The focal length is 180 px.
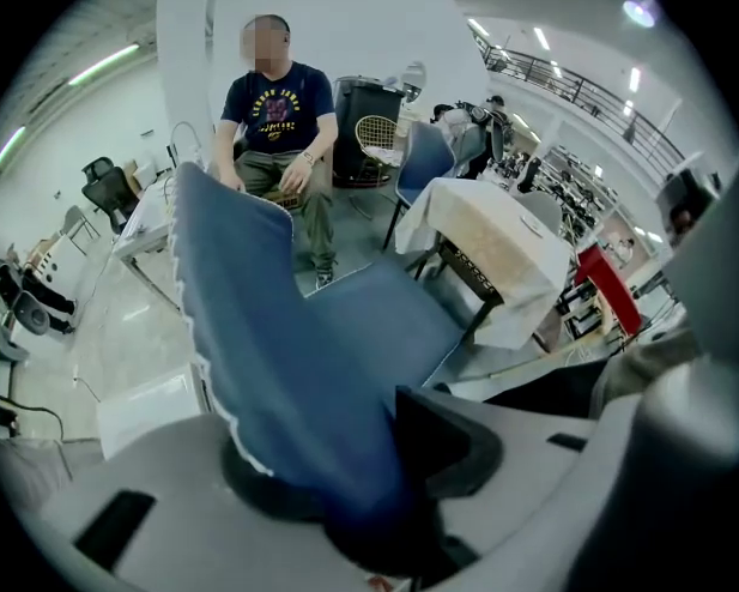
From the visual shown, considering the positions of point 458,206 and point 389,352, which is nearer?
point 389,352

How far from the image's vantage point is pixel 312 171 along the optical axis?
0.655 m

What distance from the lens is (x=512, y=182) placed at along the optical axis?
284.8 cm

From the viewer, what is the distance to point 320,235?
0.786 metres

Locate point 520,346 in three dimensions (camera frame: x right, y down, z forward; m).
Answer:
(0.545, 0.181, 0.530)

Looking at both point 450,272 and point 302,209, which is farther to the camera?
point 450,272

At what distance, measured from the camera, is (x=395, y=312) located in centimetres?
49.9

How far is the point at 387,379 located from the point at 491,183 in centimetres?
124.6

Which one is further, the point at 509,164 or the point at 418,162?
the point at 509,164

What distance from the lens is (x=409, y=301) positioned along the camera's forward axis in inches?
21.60

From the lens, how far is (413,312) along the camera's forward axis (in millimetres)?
524

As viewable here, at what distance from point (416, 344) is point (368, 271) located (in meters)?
0.275

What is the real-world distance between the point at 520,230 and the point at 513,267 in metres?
0.213

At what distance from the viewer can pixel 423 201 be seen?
0.708m

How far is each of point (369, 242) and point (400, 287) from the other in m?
0.823

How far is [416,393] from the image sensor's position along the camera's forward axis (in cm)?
8.2

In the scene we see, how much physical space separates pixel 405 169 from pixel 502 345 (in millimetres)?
965

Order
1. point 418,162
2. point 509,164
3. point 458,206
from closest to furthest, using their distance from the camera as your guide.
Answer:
1. point 458,206
2. point 418,162
3. point 509,164

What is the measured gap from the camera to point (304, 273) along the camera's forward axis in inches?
40.38

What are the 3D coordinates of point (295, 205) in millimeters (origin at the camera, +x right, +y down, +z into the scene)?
(-615, -760, 1352)

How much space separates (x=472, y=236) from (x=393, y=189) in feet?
5.136

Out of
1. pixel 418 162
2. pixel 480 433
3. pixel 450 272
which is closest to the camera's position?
pixel 480 433

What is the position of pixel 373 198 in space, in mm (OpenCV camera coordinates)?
(39, -972, 1670)
